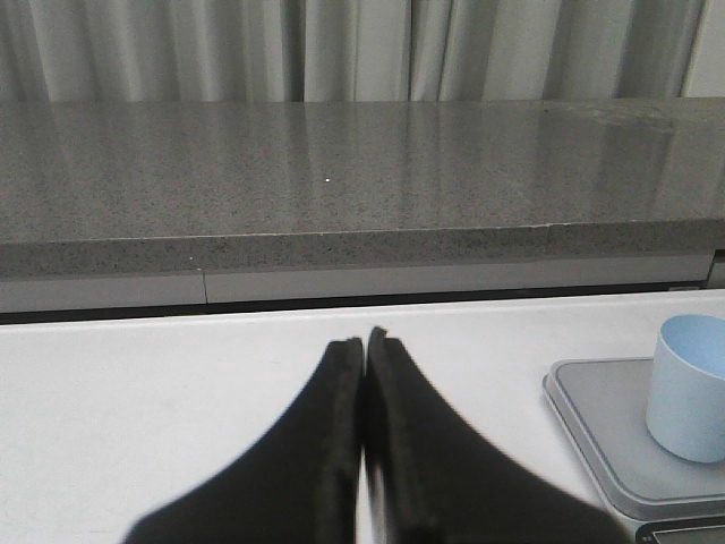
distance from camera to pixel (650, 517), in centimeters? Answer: 36.6
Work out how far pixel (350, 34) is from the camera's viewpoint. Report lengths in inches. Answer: 43.7
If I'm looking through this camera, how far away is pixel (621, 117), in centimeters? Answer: 105.1
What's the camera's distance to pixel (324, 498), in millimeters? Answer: 63
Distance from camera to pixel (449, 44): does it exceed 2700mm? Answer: No.
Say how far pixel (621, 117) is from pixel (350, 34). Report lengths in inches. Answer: 21.4
